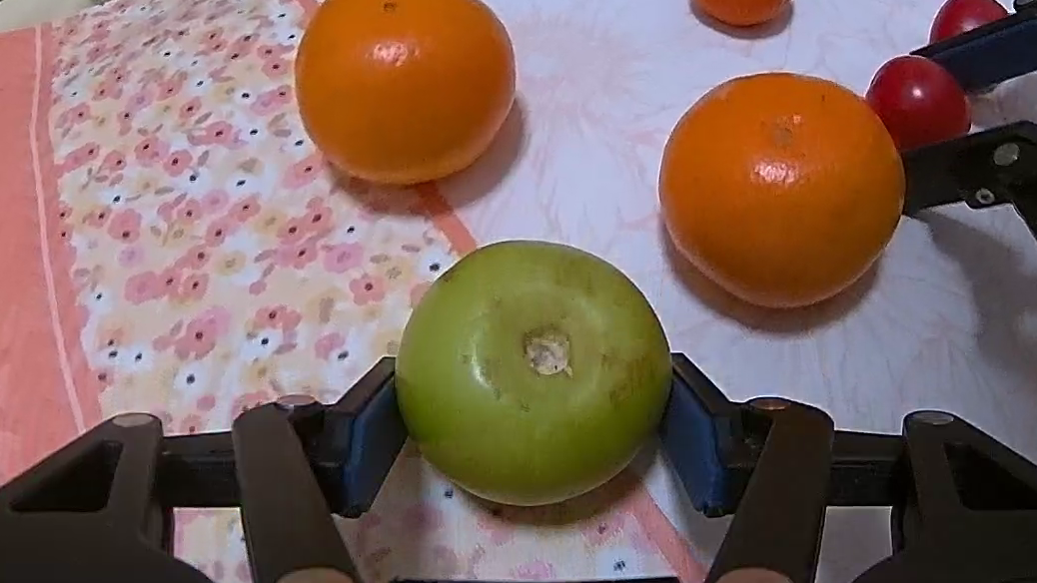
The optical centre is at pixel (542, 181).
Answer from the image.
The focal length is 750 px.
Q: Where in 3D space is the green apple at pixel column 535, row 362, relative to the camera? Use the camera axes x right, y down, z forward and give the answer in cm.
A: 0.0, 2.7, 12.4
